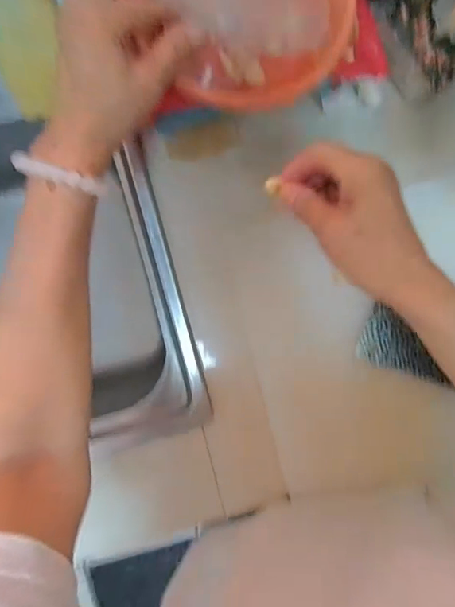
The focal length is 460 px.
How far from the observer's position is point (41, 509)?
26.8cm

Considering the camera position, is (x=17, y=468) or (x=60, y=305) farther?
(x=60, y=305)

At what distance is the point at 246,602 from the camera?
14.22 inches

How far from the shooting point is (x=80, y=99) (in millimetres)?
295

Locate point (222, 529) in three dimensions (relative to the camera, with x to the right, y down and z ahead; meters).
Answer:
(-0.003, 0.229, 0.472)

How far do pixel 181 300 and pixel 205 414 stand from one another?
0.399 ft

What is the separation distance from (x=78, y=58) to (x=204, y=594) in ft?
1.376

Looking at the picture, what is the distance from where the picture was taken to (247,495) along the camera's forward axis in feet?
1.571

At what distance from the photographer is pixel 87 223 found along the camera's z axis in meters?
0.311

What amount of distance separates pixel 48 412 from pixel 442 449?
1.321ft

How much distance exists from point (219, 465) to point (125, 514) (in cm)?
10.0

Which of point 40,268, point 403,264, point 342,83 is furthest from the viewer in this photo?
point 342,83

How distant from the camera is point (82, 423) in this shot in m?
0.302

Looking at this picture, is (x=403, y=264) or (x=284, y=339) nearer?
(x=403, y=264)

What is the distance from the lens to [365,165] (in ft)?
0.882

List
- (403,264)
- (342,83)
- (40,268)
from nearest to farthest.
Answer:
(403,264) → (40,268) → (342,83)

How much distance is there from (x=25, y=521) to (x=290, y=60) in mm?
397

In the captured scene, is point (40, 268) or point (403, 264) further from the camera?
point (40, 268)

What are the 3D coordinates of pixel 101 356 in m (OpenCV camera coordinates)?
(-0.166, 0.071, 0.640)

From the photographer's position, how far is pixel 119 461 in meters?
0.474

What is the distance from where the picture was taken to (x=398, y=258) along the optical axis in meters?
0.258

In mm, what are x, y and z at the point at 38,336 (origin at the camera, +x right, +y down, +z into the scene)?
(-110, 20, 286)

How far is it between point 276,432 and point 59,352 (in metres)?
0.260
